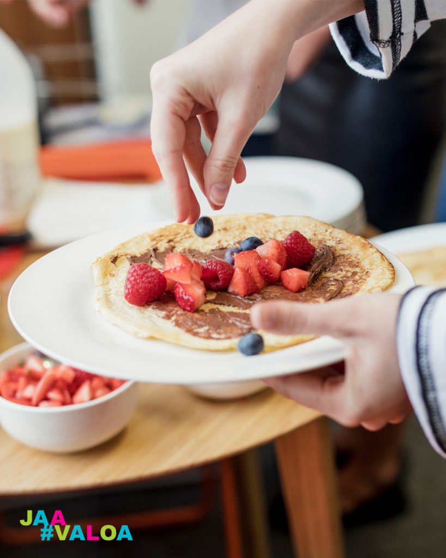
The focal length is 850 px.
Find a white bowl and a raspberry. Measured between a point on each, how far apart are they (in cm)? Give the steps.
White bowl: pixel (227, 389), depth ≈ 64.3 cm
Raspberry: pixel (143, 284), depth ≈ 55.1 cm
Gap across the image ≈ 9.8 cm
Depth gap = 64.3 - 55.1 = 9.2 cm
Straight-line distance = √(gap across the image² + depth gap²) = √(9.8² + 9.2²) = 13.4 cm
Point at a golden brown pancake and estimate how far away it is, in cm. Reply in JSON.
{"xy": [225, 307], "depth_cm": 56.0}
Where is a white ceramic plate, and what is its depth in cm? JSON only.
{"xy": [124, 353], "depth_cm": 50.3}
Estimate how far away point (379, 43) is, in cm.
56.0
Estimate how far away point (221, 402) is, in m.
0.665
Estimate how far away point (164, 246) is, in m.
0.630
